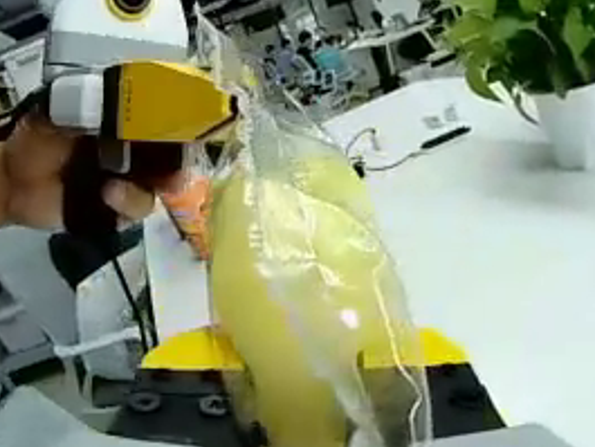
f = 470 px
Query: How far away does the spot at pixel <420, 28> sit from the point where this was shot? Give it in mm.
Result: 4979 millimetres
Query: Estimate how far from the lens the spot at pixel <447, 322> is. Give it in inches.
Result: 18.1 inches
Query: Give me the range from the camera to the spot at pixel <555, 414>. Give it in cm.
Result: 30.0 centimetres
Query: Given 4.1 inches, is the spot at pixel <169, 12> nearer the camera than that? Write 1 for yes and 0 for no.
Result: 0
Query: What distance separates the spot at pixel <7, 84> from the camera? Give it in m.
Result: 1.771 metres
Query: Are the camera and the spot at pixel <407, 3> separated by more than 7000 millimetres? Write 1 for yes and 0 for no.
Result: 0
